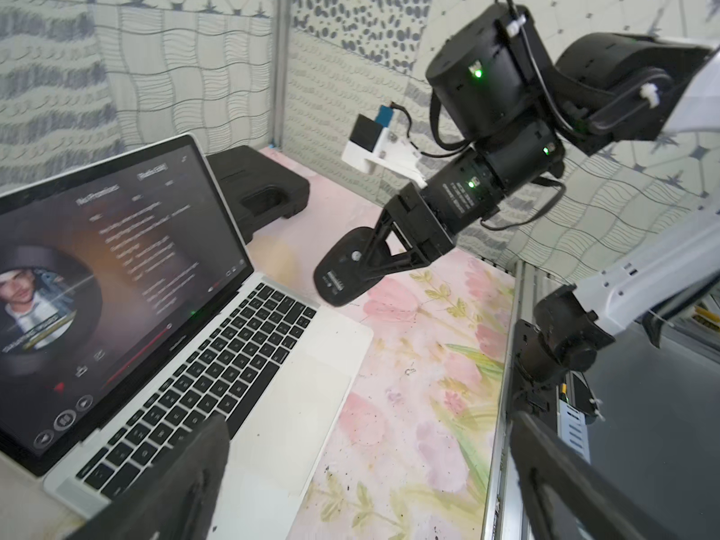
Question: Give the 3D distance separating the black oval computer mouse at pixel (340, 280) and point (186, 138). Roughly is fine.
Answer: 11 in

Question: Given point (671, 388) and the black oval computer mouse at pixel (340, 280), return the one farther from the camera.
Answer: Point (671, 388)

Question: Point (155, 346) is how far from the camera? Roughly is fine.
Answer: 14 in

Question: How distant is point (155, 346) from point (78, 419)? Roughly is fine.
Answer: 3 in

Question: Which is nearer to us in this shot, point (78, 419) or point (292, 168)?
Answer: Point (78, 419)

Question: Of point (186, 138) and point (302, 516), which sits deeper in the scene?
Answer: Point (186, 138)

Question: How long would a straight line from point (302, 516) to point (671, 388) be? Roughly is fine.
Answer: 26 in

